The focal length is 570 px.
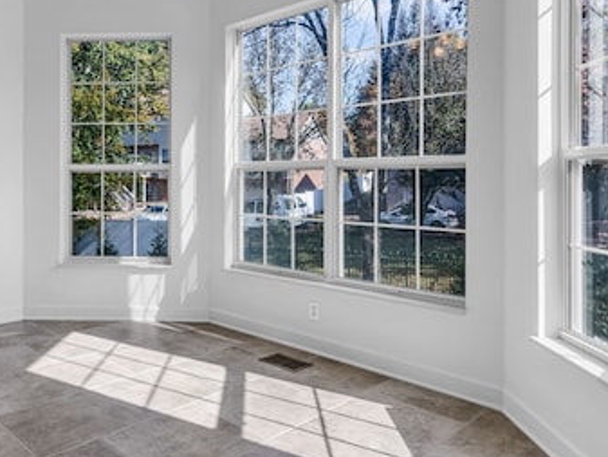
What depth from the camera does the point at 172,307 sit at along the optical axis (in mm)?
4633

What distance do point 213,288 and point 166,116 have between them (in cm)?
147

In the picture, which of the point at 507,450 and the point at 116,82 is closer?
the point at 507,450

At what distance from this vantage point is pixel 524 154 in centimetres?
289

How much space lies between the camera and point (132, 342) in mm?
4010

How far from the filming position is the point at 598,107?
259cm

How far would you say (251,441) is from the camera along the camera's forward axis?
2656mm

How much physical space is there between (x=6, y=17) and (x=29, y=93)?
638 mm

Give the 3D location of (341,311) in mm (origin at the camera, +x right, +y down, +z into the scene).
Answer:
(223, 529, 3809)

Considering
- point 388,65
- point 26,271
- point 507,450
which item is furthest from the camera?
point 26,271

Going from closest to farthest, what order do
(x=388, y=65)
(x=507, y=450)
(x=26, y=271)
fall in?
(x=507, y=450) → (x=388, y=65) → (x=26, y=271)

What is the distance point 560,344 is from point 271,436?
1350 millimetres

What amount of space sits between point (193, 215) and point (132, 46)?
1.53 metres

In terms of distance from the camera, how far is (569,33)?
271 centimetres

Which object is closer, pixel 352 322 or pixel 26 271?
pixel 352 322

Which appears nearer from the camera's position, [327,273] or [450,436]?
[450,436]

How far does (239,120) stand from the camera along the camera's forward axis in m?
4.44

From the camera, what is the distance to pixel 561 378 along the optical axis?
2.65 m

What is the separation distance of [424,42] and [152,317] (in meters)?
2.94

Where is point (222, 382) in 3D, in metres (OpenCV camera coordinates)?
(-0.49, 0.89, 3.37)

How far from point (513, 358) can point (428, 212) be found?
35.2 inches

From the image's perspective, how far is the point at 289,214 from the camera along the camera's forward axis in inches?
165

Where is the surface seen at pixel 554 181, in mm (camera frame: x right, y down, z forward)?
(1126, -225, 2794)
